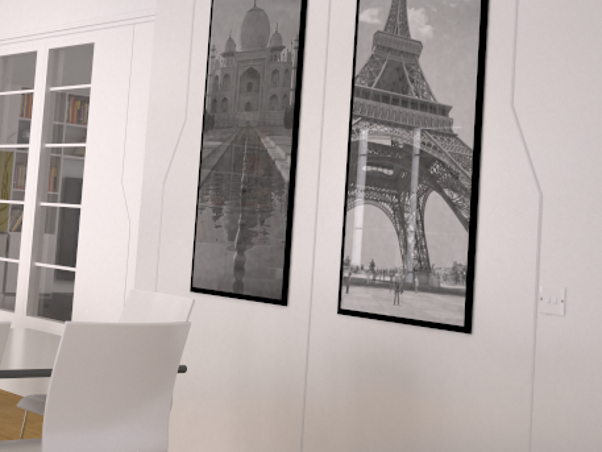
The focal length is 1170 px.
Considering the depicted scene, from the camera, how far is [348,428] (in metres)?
5.38

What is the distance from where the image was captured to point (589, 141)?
4494 millimetres

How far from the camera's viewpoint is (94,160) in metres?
7.43

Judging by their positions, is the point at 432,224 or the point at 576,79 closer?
the point at 576,79

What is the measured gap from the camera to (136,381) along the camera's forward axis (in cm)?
379

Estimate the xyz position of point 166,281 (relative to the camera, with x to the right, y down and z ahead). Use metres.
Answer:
(-0.74, 0.30, 6.49)

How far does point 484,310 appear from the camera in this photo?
15.9 ft

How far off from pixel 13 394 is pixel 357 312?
11.5 ft

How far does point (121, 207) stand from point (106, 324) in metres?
3.60

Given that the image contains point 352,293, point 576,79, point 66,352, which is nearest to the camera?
point 66,352

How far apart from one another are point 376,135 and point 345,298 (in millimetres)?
759

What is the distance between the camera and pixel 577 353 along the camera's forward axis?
4.50m

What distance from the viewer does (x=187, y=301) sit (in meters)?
4.93

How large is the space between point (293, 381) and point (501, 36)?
1.95m

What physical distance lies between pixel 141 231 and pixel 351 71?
184 cm

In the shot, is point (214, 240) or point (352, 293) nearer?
point (352, 293)

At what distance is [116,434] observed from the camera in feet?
12.4

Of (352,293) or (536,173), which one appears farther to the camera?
(352,293)

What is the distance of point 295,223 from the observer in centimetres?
571

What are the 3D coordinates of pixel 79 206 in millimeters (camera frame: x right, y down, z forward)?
(-1449, -128, 7600)

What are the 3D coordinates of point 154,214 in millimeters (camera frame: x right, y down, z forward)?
(-830, -67, 6608)

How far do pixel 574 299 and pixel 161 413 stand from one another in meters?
1.65

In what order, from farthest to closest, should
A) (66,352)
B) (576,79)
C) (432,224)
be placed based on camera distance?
1. (432,224)
2. (576,79)
3. (66,352)
